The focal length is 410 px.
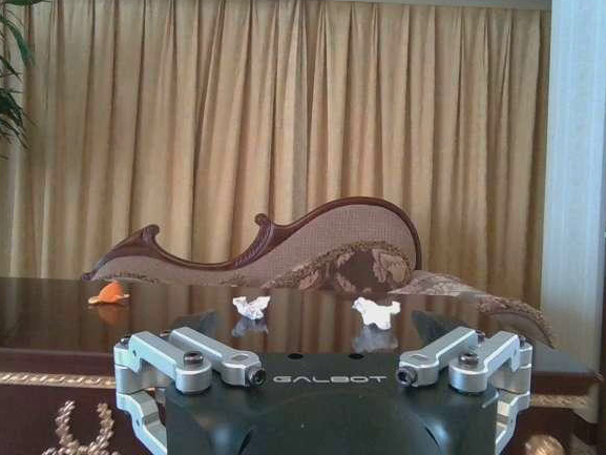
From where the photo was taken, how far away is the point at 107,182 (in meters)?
2.589

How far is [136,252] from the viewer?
6.738 ft

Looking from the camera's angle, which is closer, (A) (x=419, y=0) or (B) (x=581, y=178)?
(B) (x=581, y=178)

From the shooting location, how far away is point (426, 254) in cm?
265.3

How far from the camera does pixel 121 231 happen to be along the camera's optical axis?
8.495 feet

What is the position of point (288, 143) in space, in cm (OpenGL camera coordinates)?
(-9.2, 52.8, -257.4)

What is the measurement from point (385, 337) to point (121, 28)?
2754 mm

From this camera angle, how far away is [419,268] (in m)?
2.117

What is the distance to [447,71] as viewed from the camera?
2.654 meters

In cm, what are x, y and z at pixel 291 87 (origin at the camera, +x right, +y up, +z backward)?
(-7.3, 88.2, -257.6)

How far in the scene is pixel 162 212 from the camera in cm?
261.9

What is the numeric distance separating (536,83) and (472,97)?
16.59 inches

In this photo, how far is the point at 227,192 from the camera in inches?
102.27

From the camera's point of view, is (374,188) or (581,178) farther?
(374,188)

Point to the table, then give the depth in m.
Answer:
(27, 330), 0.537 m

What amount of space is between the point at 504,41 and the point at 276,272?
2144 mm

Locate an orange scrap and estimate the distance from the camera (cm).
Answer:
(107, 294), 69.8 cm

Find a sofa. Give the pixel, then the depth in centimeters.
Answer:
(311, 252), 201.2 centimeters

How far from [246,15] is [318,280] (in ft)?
5.970

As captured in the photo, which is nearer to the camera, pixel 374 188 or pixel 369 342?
pixel 369 342
